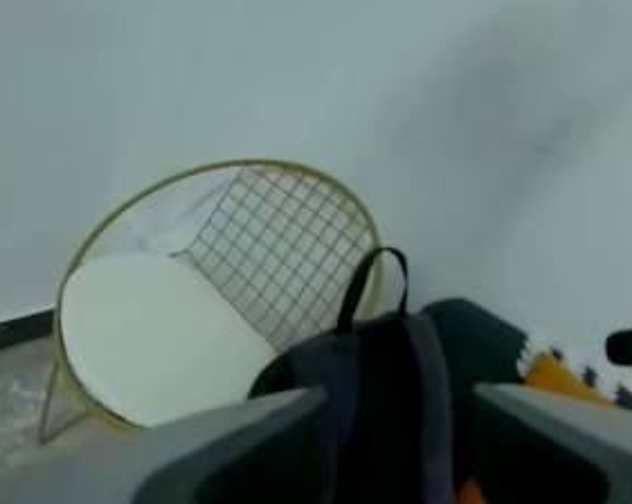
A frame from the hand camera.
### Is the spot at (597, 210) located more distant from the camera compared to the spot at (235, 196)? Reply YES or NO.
NO

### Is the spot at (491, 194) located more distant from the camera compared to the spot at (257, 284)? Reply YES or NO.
NO

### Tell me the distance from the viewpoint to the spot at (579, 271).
48.1 centimetres

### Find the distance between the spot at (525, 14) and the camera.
45.3 centimetres

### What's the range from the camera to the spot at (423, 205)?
60.7 centimetres

